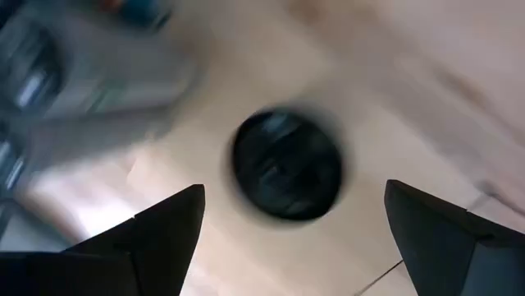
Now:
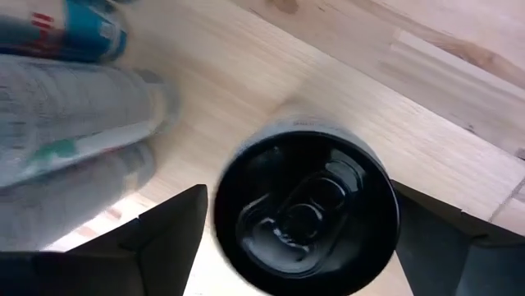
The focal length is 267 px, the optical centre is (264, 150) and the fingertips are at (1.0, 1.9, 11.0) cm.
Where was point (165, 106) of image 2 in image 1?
[189, 80]
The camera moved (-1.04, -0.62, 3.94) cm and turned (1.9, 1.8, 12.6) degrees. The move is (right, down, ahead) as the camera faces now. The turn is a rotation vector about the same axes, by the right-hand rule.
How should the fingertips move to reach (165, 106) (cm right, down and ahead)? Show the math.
Match in image 1: (189, 80)
Lens distortion: small
Without the rotation = (189, 80) rotated by (-1.9, -1.8, -12.6) degrees = (168, 108)
Shift in x = 168 − 165 = 3 px, too small to triangulate
Depth ≈ 21.3 cm
Right of the camera = (x − centre x) × depth ÷ focal length = (165 − 264) × 21.3 ÷ 267 = -7.9 cm
Down from the camera = (y − centre y) × depth ÷ focal length = (106 − 150) × 21.3 ÷ 267 = -3.5 cm
Offset = (right, down, depth) − fingertips = (-7.9, -3.5, 21.3) − (1.0, 1.9, 11.0) = (-8.9, -5.4, 10.3) cm
Would closing now pinch that exact spot? no
